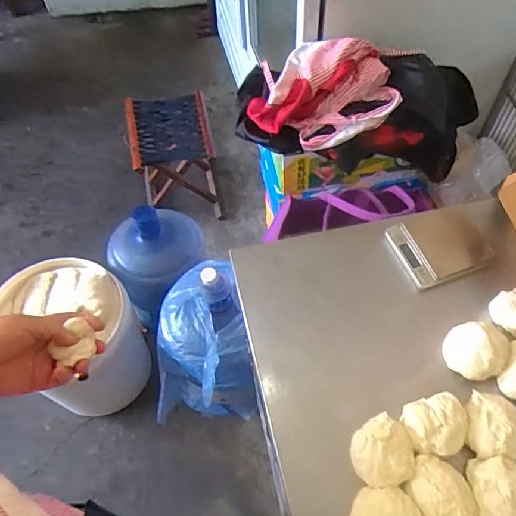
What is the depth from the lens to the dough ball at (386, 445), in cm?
50.6
